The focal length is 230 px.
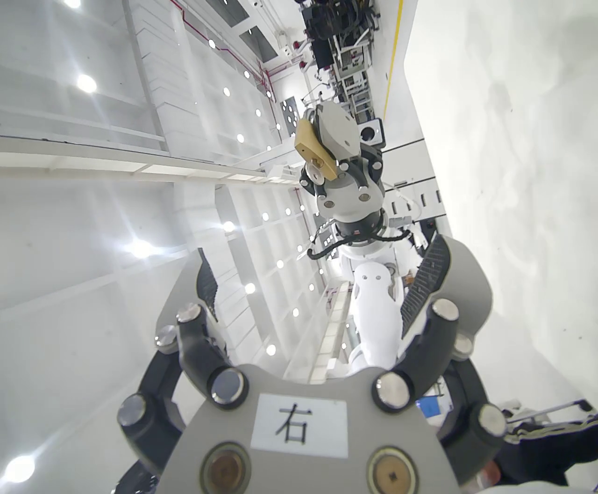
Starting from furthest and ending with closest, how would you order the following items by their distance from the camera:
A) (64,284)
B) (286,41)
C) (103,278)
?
(286,41) > (103,278) > (64,284)

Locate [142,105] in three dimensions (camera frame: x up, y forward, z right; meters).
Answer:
(2.248, 3.679, -2.777)

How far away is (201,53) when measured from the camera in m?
4.729

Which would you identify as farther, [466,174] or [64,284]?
[64,284]

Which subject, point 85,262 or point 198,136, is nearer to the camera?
point 85,262

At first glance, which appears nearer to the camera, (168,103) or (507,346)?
(507,346)

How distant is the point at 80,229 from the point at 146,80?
2850 mm

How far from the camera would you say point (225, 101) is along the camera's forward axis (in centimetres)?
508.8

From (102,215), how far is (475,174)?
3.988 m

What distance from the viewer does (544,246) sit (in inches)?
9.74

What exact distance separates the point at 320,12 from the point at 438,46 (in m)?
4.165

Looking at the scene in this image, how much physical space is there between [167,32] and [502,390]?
24.484 feet

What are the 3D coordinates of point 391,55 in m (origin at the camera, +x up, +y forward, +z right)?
(2.552, 3.061, 1.277)

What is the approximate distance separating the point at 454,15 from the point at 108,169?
3.803m

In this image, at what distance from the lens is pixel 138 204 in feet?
11.013

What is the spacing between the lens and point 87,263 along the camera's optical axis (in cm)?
270.3

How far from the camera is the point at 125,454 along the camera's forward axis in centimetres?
255.4

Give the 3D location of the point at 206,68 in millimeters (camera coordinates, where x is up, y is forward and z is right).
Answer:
(3764, 4835, -2156)

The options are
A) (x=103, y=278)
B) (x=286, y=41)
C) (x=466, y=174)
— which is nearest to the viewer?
(x=466, y=174)

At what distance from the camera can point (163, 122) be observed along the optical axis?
12.491ft

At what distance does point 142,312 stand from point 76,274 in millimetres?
978

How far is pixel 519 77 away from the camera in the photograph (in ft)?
0.671

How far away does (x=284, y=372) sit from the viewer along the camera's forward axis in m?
5.365
